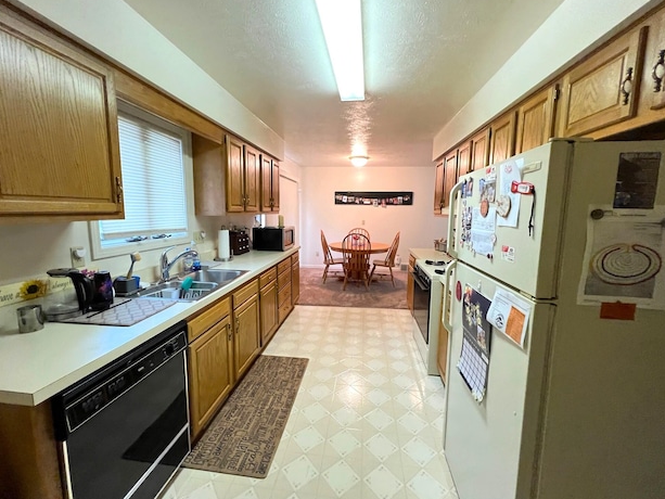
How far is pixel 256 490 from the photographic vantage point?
149 cm

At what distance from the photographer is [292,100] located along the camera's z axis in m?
2.59

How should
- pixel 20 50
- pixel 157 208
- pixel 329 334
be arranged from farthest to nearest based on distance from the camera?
pixel 329 334 → pixel 157 208 → pixel 20 50

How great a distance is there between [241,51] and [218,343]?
1.91 m

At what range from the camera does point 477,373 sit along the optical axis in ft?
4.06

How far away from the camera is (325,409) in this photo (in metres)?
2.11

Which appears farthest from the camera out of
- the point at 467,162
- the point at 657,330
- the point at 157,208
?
the point at 467,162

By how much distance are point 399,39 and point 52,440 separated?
2380 millimetres

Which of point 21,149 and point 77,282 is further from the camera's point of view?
point 77,282

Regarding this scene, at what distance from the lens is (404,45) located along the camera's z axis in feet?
5.62

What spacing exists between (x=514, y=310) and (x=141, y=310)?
1.71 meters

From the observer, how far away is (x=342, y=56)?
5.94 ft

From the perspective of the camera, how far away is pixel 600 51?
1198 mm

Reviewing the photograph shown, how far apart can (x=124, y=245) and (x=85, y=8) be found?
1288 millimetres

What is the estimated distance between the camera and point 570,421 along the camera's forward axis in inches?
37.0

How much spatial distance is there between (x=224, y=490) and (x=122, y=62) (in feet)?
7.34

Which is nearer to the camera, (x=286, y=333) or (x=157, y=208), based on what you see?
(x=157, y=208)

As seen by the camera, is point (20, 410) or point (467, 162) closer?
point (20, 410)

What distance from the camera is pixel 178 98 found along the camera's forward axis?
1842 millimetres

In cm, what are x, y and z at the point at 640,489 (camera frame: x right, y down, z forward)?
(100, 78, 95)

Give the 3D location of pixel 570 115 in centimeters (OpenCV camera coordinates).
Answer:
(114, -65, 138)

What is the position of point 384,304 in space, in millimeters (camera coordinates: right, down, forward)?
(809, 854, 4488)

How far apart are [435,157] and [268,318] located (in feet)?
9.81
